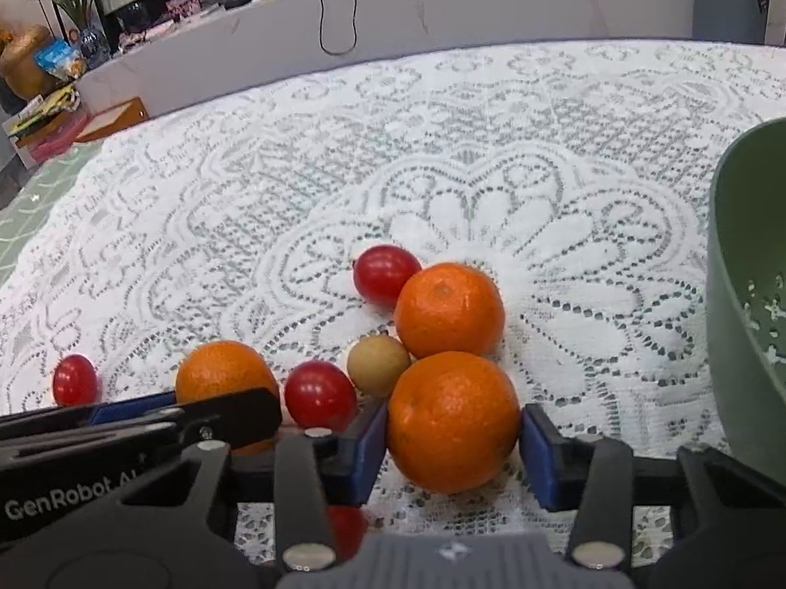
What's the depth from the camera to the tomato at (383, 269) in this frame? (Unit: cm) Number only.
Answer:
22.1
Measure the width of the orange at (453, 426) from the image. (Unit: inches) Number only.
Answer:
1.5
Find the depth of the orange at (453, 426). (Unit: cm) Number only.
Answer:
13.1
